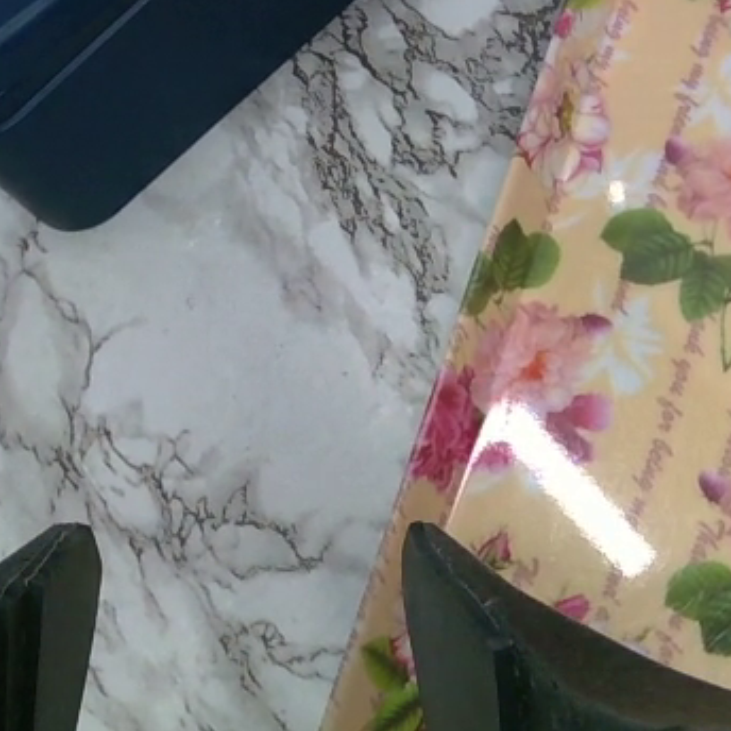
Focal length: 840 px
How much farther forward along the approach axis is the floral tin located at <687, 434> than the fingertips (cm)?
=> Close to 4.3 centimetres.
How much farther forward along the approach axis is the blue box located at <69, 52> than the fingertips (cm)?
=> Close to 12.6 centimetres.
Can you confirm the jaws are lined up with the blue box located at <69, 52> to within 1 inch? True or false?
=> false
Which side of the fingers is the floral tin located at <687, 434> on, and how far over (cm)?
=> Around 10.1 centimetres to the right.
